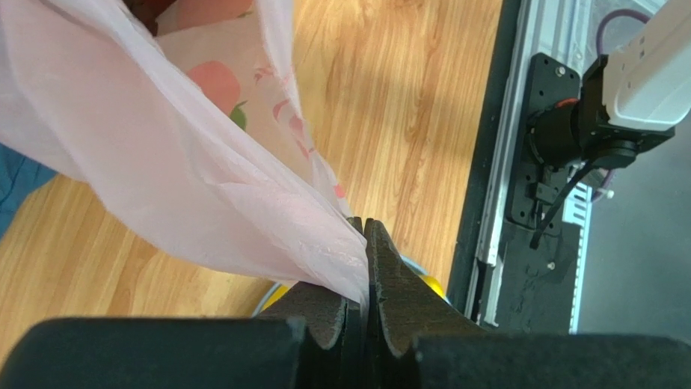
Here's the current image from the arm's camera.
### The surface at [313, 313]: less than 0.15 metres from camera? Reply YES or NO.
YES

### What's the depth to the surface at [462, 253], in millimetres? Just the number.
478

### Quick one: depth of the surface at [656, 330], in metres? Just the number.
0.558

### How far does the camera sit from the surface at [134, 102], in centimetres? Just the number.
13.0

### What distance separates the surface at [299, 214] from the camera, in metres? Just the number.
0.113

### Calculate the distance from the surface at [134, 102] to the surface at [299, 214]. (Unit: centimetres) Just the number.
5.7

